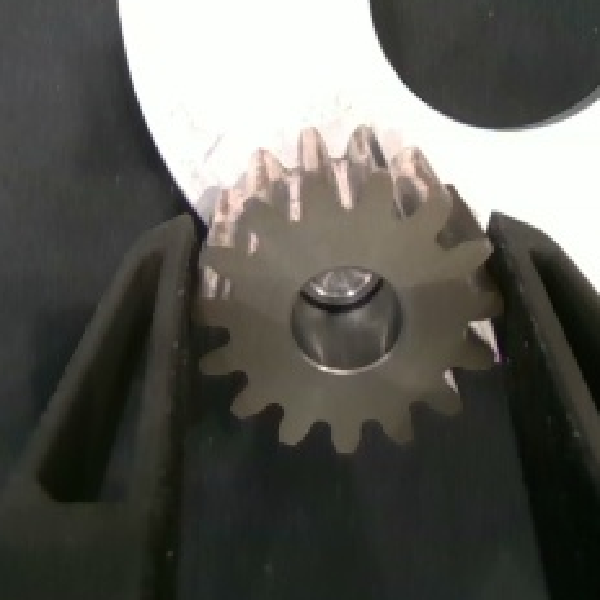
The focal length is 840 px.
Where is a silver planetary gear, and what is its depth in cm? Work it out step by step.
Location: (347, 290)
Edges: (342, 157), (355, 449)
Span in the image = √((355 - 342)² + (449 - 157)²) = 292 px
Physical span ≈ 4.1 cm
Distance = focal length × physical span / span in the image = 840 × 4.1 / 292 = 11.8 cm
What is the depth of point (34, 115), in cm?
15.7
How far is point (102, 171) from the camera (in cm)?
15.9
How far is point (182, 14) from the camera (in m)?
0.144
